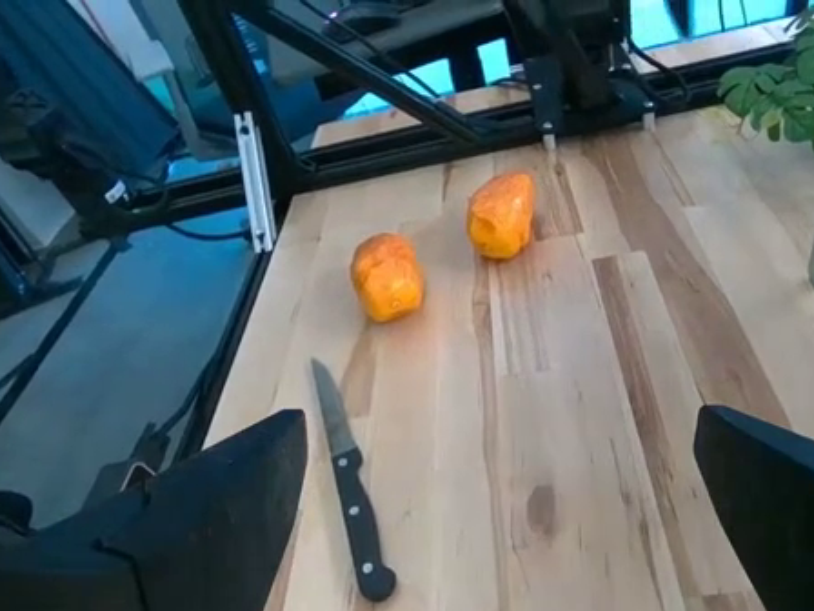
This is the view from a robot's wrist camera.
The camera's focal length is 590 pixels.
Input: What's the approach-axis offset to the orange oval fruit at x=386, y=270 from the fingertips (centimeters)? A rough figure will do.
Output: 36 centimeters ahead.
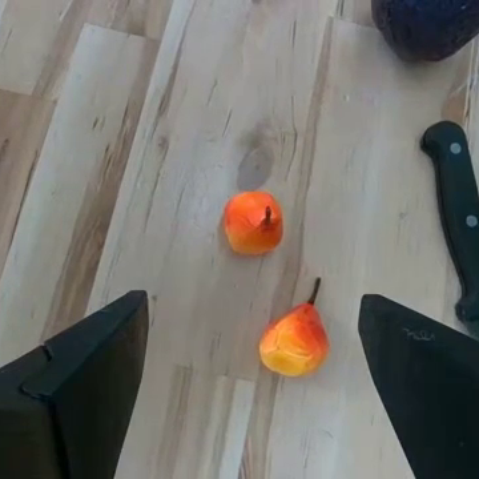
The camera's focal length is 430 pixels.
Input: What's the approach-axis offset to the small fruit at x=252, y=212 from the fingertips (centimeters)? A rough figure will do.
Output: 9 centimeters ahead.
